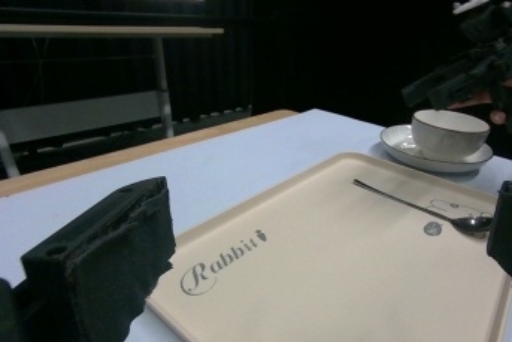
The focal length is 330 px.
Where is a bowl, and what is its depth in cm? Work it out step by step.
Position in the image: (450, 133)
Opposite edges: (412, 133), (485, 138)
Apparent size = √((485 − 412)² + (138 − 133)²) = 73 px
Physical size ≈ 10.4 cm
Depth = focal length × physical size ÷ apparent size = 330 × 10.4 ÷ 73 = 47.0 cm
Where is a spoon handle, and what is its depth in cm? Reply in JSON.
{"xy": [358, 182], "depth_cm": 45.2}
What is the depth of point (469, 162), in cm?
48.3
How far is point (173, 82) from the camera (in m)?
2.338
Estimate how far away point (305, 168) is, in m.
0.492
